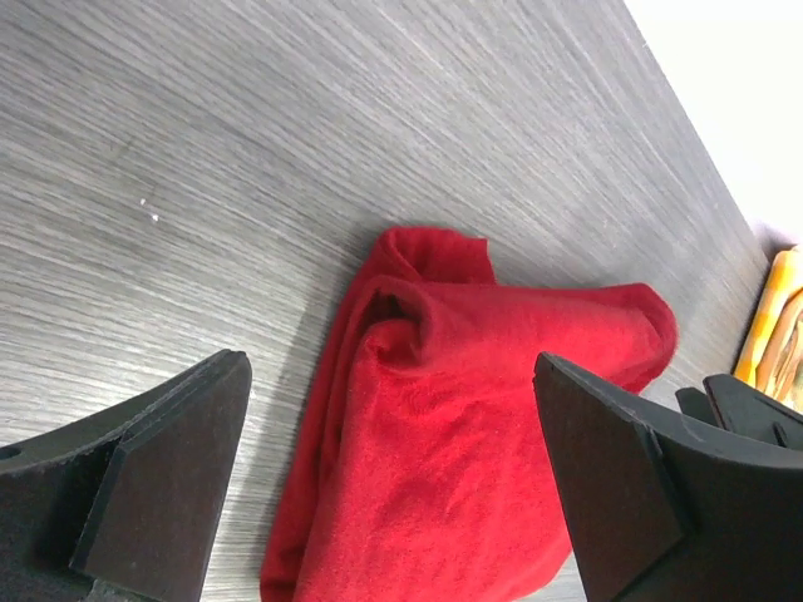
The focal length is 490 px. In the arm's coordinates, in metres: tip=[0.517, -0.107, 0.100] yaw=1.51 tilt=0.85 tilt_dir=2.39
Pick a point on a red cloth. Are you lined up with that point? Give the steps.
Red cloth: at (419, 498)
Spot straight below the gripper: (284, 307)
Offset right in the picture ~ 0.053 m
Offset up in the picture ~ -0.101 m
Picture right, in the arm's axes = (cos(yaw), sin(yaw)) = (cos(1.51), sin(1.51)) = (0.061, 0.998)
Picture up, in the arm's axes = (-sin(yaw), cos(yaw)) = (-0.998, 0.061)
Move = offset right * picture right + offset up * picture up = 0.053 * (0.061, 0.998) + (-0.101) * (-0.998, 0.061) = (0.104, 0.047) m
Goal = tip + move = (0.517, -0.107) + (0.104, 0.047) = (0.621, -0.060) m
Distance to move = sqrt(0.104**2 + 0.047**2) = 0.114 m
Lined up (within 0.02 m)? 0.114 >= 0.02, so no
